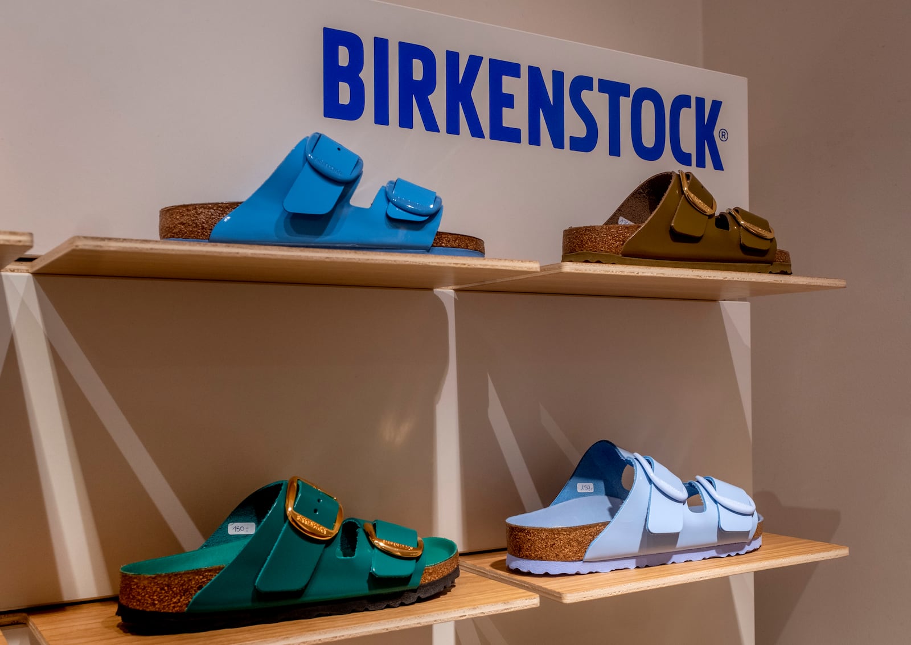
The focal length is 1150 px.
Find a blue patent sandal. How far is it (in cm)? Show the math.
Position in the image: (323, 211)
Edge pixels: (164, 208), (481, 241)
Span in pixels = √((481 − 164)² + (241 − 208)²) = 319 px
Actual span ≈ 24.0 cm
Depth = focal length × actual span ÷ span in pixels = 1150 × 24.0 ÷ 319 = 86.5 cm
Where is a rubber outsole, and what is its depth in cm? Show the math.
Position in the image: (273, 613)
Edge pixels: (125, 627), (453, 583)
Span in pixels = √((453 − 125)² + (627 − 583)²) = 331 px
Actual span ≈ 23.7 cm
Depth = focal length × actual span ÷ span in pixels = 1150 × 23.7 ÷ 331 = 82.3 cm
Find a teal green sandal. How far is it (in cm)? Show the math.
Position in the image: (284, 567)
Edge pixels: (120, 590), (454, 543)
Span in pixels = √((454 − 120)² + (590 − 543)²) = 337 px
Actual span ≈ 24.6 cm
Depth = focal length × actual span ÷ span in pixels = 1150 × 24.6 ÷ 337 = 83.9 cm
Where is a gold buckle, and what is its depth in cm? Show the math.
Position in the image: (305, 520)
Edge pixels: (288, 480), (331, 538)
Span in pixels = √((331 − 288)² + (538 − 480)²) = 72 px
Actual span ≈ 5.3 cm
Depth = focal length × actual span ÷ span in pixels = 1150 × 5.3 ÷ 72 = 84.7 cm
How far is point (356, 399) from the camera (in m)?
1.021
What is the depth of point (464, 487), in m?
1.070
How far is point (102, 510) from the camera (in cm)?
92.0
